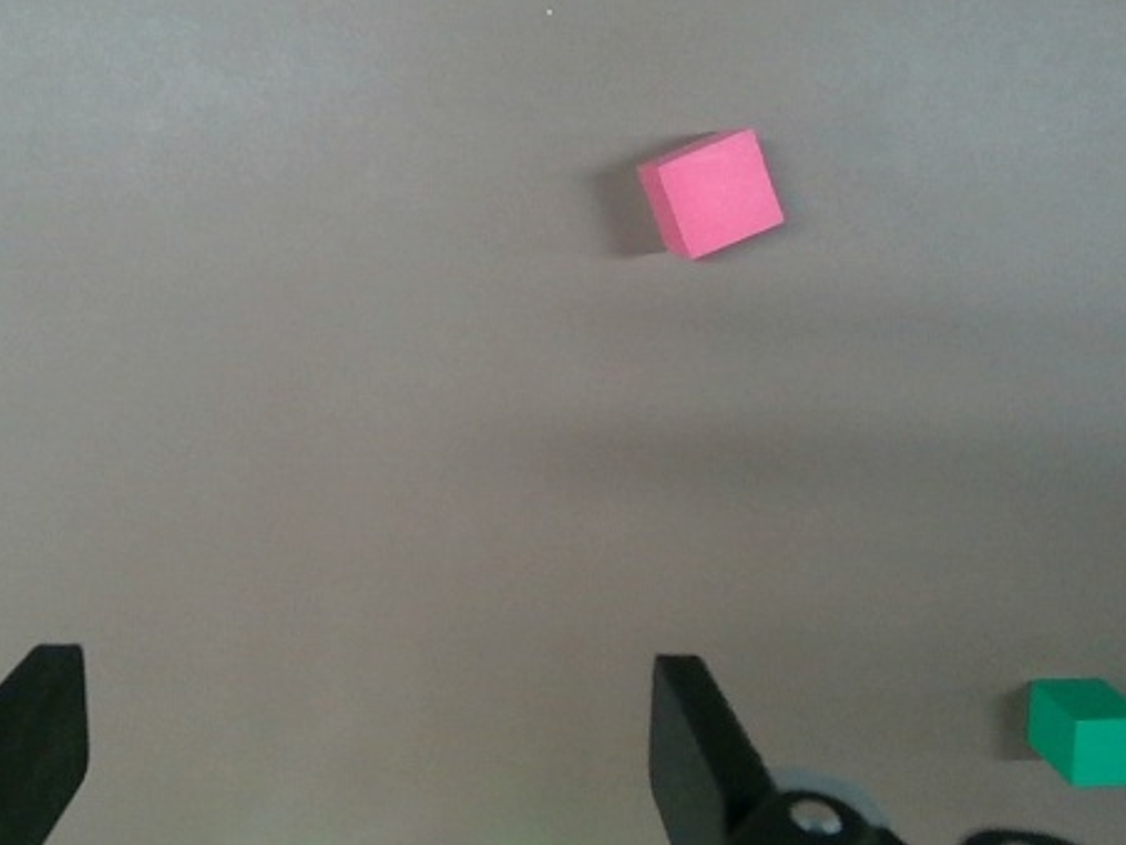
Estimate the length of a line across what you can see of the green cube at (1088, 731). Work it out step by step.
Real size ≈ 7.0 cm
Opposite edges: (1088, 679), (1088, 786)
Size in pixels = 786 - 679 = 107 px
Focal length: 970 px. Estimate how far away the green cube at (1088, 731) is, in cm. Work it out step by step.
Distance from the camera = focal length × real size / size in pixels = 970 × 7.0 / 107 = 63.5 cm
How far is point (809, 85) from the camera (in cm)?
60.4
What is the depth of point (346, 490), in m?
0.659
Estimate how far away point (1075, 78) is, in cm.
60.0
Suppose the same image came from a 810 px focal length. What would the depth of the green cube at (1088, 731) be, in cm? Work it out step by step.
Distance from the camera = focal length × real size / size in pixels = 810 × 7.0 / 107 = 53.0 cm
